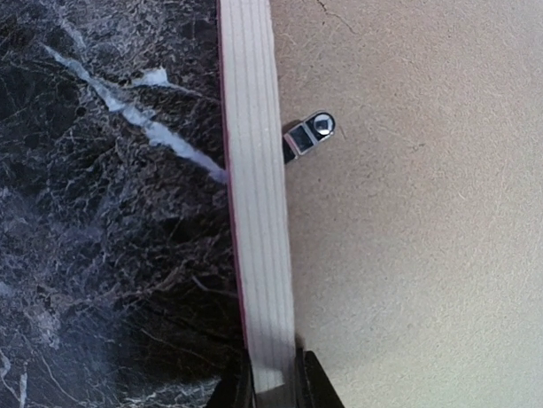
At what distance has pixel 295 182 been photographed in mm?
98

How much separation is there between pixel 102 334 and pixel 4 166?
71 millimetres

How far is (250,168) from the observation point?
0.090 m

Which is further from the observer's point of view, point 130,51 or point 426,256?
point 426,256

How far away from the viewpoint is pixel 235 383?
2.77 inches

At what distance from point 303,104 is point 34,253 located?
107 millimetres

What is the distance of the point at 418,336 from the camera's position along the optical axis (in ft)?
0.367

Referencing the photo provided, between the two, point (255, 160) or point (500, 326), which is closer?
point (255, 160)

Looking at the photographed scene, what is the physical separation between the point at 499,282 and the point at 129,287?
0.165 metres

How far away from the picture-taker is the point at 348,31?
96mm

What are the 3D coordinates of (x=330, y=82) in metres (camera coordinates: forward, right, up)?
(0.097, 0.020, 0.041)

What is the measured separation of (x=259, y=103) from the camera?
9.0 centimetres

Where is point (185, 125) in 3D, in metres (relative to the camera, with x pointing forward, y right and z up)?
(0.091, -0.027, 0.025)

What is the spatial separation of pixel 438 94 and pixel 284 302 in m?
0.099

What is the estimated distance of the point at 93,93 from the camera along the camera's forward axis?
0.084 meters

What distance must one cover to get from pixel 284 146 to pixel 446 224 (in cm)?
7.4

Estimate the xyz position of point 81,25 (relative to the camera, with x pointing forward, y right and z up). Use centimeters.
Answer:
(7.9, -6.7, 6.3)

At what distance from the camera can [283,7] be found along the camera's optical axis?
0.090m

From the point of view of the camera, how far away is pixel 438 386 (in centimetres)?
11.9

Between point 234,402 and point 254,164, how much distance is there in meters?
0.066
